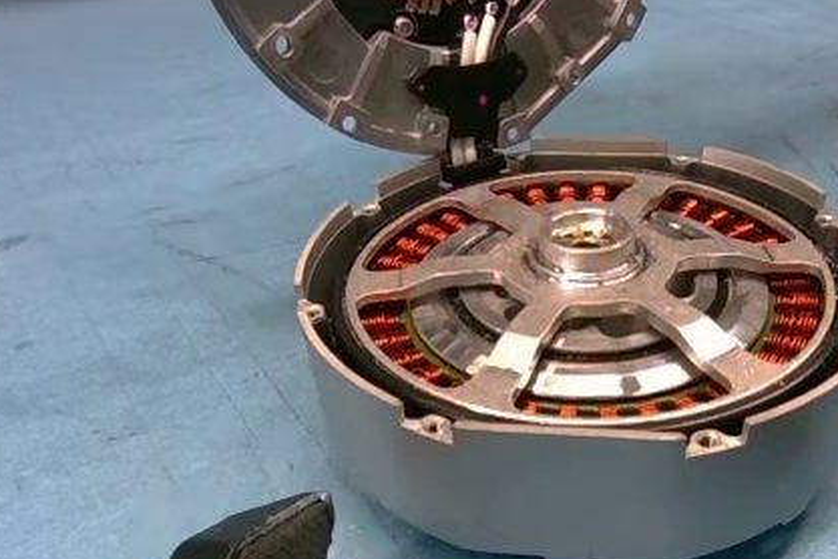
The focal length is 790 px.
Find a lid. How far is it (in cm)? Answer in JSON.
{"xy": [423, 33], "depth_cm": 14.8}
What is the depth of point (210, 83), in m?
0.297
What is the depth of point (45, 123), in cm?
26.8
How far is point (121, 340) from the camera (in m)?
0.171
